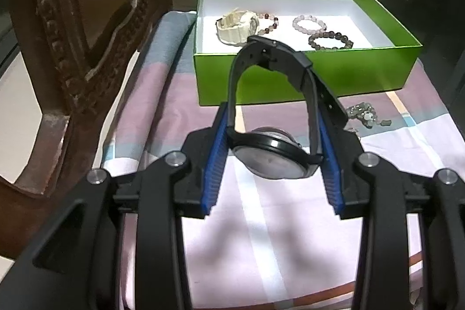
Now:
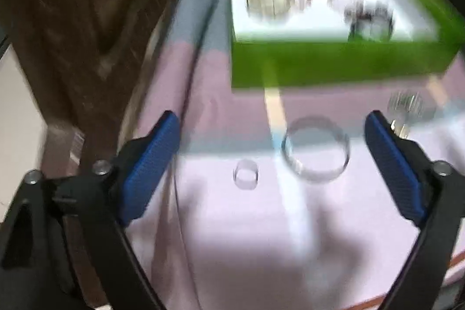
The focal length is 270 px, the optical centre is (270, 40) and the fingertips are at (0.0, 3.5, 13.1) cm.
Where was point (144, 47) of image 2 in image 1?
[124, 67]
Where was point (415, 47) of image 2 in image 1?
[371, 62]
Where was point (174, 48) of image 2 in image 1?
[150, 68]
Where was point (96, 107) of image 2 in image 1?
[83, 103]
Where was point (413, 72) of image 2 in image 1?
[372, 85]
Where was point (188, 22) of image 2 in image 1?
[164, 46]
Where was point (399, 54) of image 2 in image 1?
[356, 69]
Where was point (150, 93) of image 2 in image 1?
[128, 105]
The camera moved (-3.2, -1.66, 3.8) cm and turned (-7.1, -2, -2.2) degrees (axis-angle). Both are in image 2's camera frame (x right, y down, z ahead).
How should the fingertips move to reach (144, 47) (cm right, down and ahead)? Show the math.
In image 1: (124, 67)
Lens distortion: too large to triangulate
Depth by eye: about 19.6 cm
Right of the camera: about -9.9 cm
Down from the camera: about 0.5 cm
From the fingertips = (right, down, depth) - fingertips = (-9.9, 0.5, 19.6) - (0.0, 3.5, 13.1) = (-9.9, -3.0, 6.5) cm
Between the fingers? no
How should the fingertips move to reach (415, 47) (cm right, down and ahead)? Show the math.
In image 1: (371, 62)
Lens distortion: too large to triangulate
Depth by eye: about 25.1 cm
Right of the camera: about 15.1 cm
Down from the camera: about 0.7 cm
From the fingertips = (right, down, depth) - fingertips = (15.1, 0.7, 25.1) - (0.0, 3.5, 13.1) = (15.1, -2.8, 12.0) cm
Between the fingers? no
